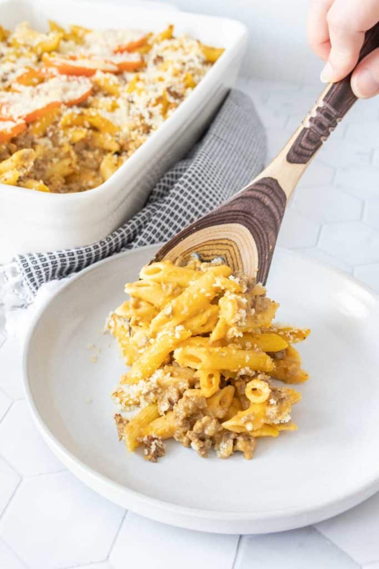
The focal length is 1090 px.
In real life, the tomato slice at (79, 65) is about 6.0 centimetres long.
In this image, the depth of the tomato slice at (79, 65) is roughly 88.6 centimetres.
